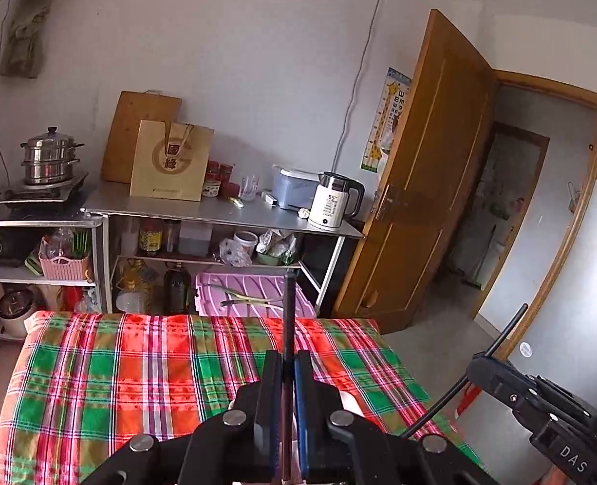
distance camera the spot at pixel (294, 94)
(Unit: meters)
1.440
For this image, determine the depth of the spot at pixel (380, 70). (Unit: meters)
1.523
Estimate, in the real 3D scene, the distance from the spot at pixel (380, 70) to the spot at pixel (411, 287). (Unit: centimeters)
139.1
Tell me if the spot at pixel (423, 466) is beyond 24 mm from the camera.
yes
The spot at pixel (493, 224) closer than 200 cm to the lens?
no
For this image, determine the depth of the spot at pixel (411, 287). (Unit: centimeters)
187.0
